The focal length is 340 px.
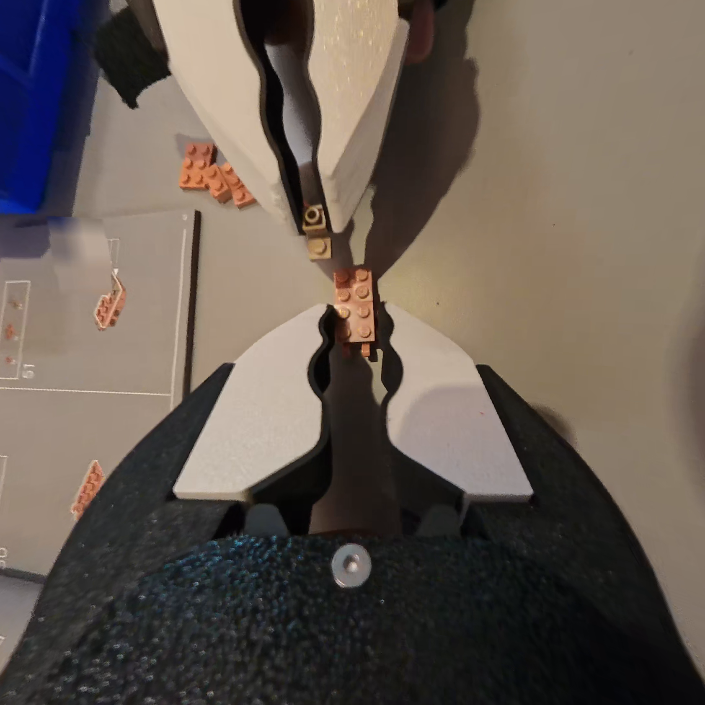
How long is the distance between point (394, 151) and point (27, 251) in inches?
8.37

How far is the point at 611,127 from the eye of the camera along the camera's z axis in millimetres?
129

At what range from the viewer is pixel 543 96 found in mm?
135

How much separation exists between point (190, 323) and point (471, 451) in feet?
0.475

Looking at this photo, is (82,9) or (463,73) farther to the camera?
(82,9)

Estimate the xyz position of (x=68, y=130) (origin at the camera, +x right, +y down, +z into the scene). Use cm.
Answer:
(-16.8, -13.2, 19.5)

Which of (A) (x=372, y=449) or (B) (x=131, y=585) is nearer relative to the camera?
(B) (x=131, y=585)

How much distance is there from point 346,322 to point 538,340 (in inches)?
2.99

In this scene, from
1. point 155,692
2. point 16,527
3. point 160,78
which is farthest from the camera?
point 16,527

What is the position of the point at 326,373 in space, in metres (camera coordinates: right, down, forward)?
(-0.009, 0.007, 0.115)

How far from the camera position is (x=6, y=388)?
0.618ft

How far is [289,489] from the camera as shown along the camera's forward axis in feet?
0.229

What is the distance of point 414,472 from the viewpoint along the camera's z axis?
0.069m

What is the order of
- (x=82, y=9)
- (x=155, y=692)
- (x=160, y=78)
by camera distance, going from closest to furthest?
(x=155, y=692), (x=160, y=78), (x=82, y=9)

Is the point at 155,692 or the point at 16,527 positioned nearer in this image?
the point at 155,692

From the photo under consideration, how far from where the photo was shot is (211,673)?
4.2 centimetres

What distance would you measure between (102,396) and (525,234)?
0.697 ft

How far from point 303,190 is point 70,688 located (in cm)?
16.6

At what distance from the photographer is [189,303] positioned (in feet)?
0.541

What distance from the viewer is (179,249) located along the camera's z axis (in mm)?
169

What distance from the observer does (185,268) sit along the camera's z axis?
0.166 m

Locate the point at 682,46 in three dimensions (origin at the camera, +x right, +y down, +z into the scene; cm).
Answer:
(12.9, -12.0, 12.4)

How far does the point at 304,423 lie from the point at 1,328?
0.223 m
